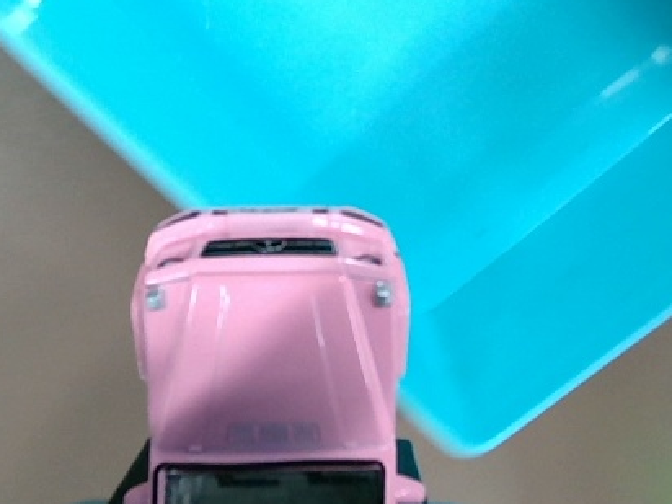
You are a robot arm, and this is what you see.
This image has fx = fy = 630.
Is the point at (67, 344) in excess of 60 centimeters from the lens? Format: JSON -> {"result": false}
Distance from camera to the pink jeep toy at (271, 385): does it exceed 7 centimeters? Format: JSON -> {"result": true}
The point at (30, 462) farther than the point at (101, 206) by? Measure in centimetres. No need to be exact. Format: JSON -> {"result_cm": 6}
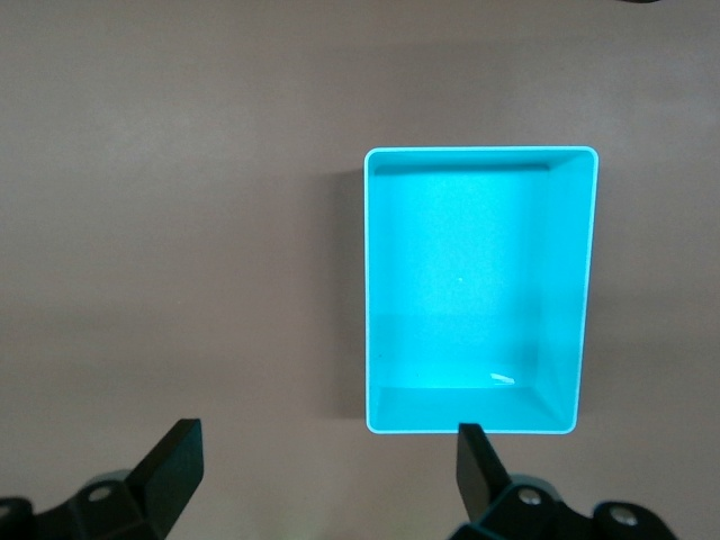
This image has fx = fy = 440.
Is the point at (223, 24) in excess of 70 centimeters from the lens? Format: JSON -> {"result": false}
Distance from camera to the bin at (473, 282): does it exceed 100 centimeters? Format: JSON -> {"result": false}
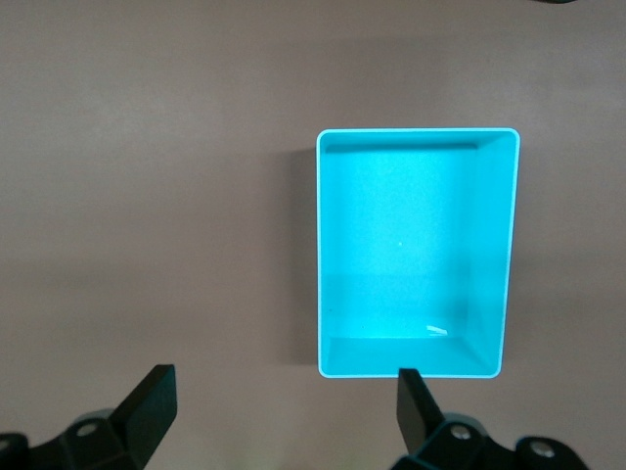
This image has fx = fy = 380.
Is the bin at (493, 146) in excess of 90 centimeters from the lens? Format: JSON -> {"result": false}
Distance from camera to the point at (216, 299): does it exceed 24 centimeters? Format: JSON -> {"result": true}
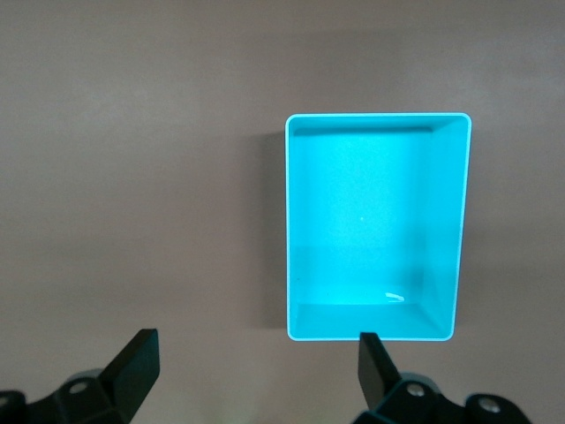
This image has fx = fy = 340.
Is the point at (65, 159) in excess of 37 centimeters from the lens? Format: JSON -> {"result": true}
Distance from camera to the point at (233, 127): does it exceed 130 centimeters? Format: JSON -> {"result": false}
